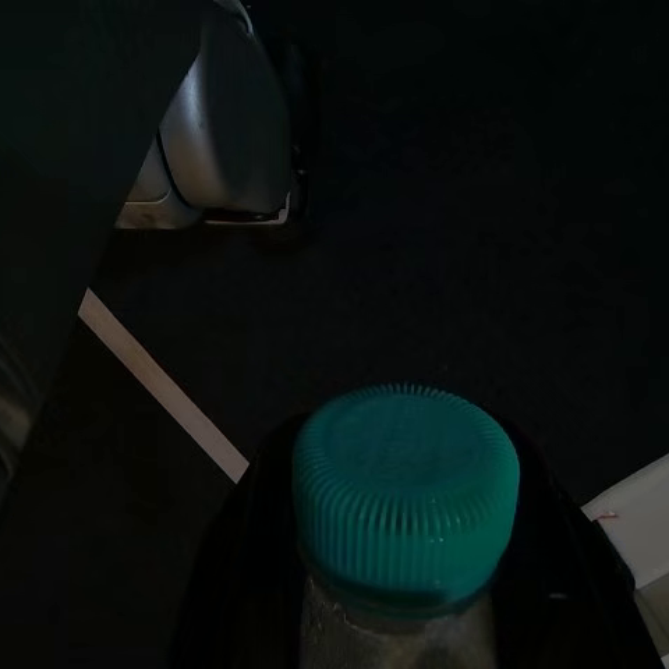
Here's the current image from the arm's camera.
the teal ribbed cap width (real) ... 26 millimeters
